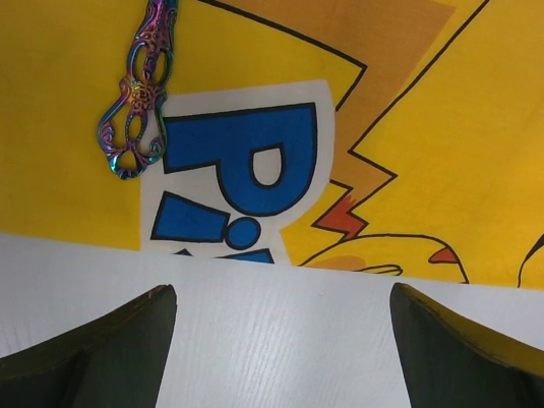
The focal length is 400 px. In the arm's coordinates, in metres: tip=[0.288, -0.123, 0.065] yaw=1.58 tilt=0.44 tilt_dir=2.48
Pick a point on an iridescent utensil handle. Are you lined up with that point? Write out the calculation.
Iridescent utensil handle: pixel (143, 95)
Where the gripper would land: (252, 233)
Offset right in the image ≈ -0.038 m
Offset up in the image ≈ 0.066 m
Image right, in the arm's axes = (cos(yaw), sin(yaw)) = (cos(1.58), sin(1.58)) = (-0.009, 1.000)
Image up, in the arm's axes = (-sin(yaw), cos(yaw)) = (-1.000, -0.009)
Move = offset right × image right + offset up × image up = -0.038 × (-0.009, 1.000) + 0.066 × (-1.000, -0.009) = (-0.066, -0.039) m
Goal = tip + move = (0.288, -0.123) + (-0.066, -0.039) = (0.222, -0.162) m
Distance to move = √((-0.066)² + (-0.039)²) = 0.077 m
Lined up (within 0.02 m)? 0.077 ≥ 0.02, so no
